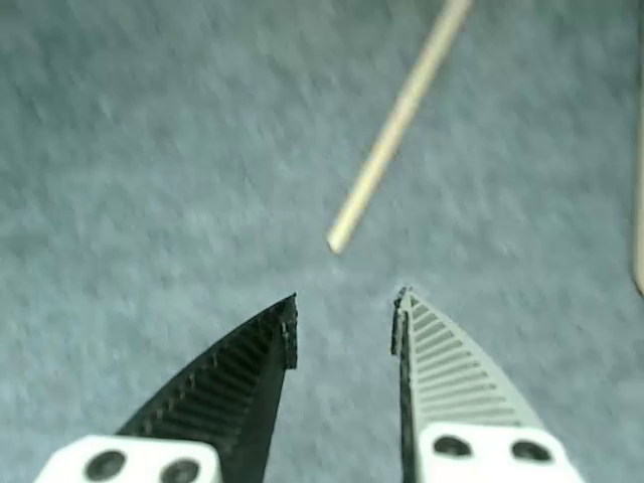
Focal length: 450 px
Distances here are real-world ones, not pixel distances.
Q: Compute the norm of the vector from the spot at pixel (x=346, y=330) to the spot at pixel (x=407, y=257). Tell me briefly.
A: approx 1.7 inches
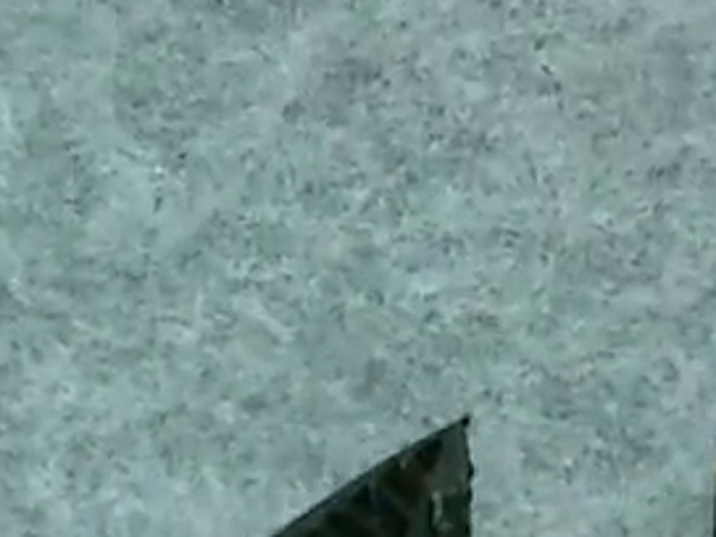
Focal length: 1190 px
Q: Compute the norm of the vector from the spot at pixel (x=32, y=182) to the spot at pixel (x=690, y=32). Tell me briefly.
A: approx 3.1 inches
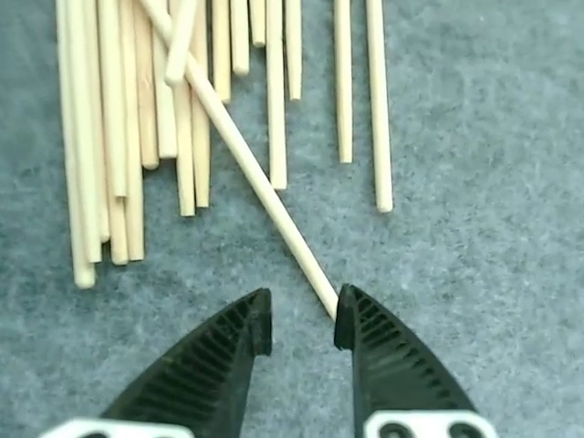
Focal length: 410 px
Q: Compute the norm of the vector from the spot at pixel (x=434, y=100) to the spot at pixel (x=322, y=84). Tell me briefly.
A: approx 1.8 inches
